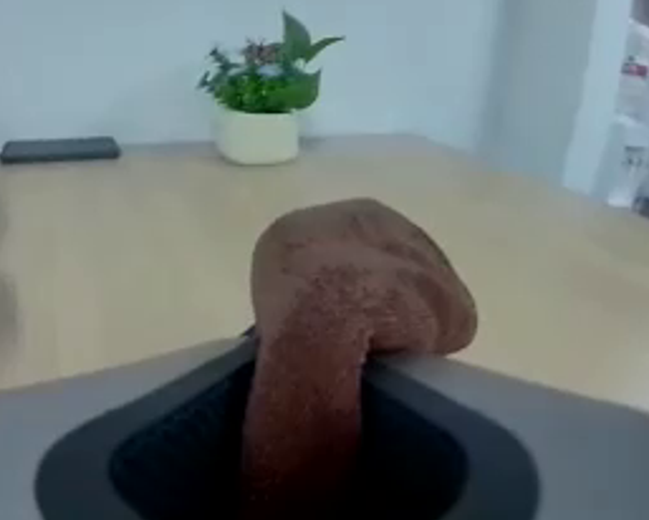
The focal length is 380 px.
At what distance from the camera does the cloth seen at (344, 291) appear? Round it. 0.10m
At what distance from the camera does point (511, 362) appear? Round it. 0.27m
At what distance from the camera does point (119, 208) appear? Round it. 0.37m
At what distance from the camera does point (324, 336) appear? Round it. 0.09m
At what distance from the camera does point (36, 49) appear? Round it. 0.40m
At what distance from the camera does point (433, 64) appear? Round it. 0.88m
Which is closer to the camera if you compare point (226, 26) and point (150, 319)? point (150, 319)
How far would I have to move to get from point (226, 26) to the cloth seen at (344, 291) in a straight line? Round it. 0.61m
